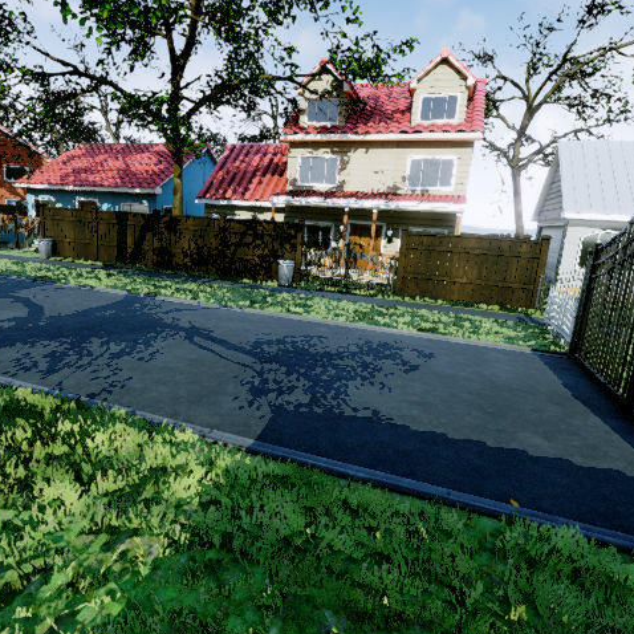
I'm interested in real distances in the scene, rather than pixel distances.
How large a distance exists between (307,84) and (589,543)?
1984cm

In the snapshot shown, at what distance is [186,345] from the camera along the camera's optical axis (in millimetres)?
8502

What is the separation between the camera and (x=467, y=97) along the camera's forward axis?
57.6ft

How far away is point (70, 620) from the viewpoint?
8.39 ft

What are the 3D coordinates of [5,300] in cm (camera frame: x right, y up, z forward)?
(-863, 47, 1105)

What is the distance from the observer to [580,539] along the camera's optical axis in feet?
13.0

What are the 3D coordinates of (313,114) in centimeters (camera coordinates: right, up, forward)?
(-22, 929, 1931)

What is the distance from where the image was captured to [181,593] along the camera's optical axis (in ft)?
9.38

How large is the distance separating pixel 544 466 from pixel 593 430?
1660 millimetres

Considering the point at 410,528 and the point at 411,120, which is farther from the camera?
the point at 411,120

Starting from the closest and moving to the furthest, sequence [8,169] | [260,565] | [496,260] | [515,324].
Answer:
[260,565], [515,324], [496,260], [8,169]

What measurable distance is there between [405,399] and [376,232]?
1382cm

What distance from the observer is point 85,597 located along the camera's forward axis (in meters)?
2.72

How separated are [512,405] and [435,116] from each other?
14.9 m

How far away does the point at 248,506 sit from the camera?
12.3ft

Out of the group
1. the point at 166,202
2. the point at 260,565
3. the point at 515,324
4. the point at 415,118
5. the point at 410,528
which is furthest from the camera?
the point at 166,202

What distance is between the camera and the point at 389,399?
674cm

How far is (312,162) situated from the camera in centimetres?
1975

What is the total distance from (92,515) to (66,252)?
785 inches

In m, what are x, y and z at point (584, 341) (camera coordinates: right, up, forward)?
(5.76, -0.52, 9.77)

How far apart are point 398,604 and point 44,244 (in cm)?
2195

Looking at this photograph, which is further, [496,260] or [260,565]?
[496,260]

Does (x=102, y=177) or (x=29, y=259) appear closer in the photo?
(x=29, y=259)
